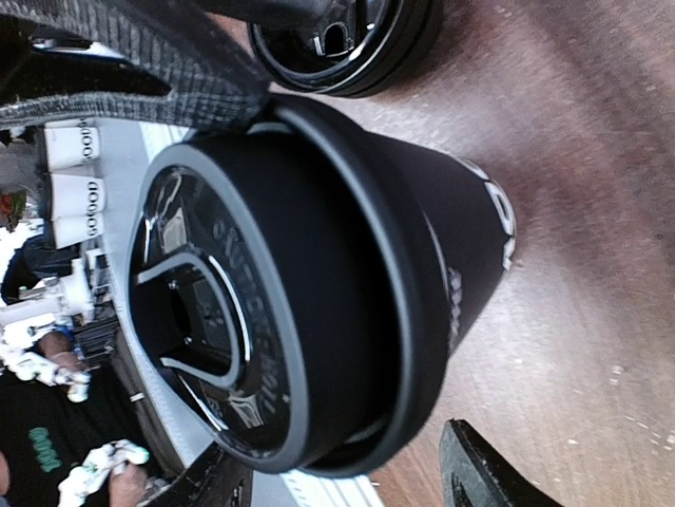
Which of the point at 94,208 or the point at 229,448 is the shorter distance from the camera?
the point at 229,448
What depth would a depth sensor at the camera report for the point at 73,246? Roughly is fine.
~0.77 m
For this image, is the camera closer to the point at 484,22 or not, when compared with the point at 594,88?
nope
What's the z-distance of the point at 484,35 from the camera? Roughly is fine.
~0.12 m
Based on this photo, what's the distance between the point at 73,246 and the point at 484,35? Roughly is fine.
~1.02 m
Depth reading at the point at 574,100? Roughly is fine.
~0.11 m
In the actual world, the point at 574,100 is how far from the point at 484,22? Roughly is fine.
~0.05 m
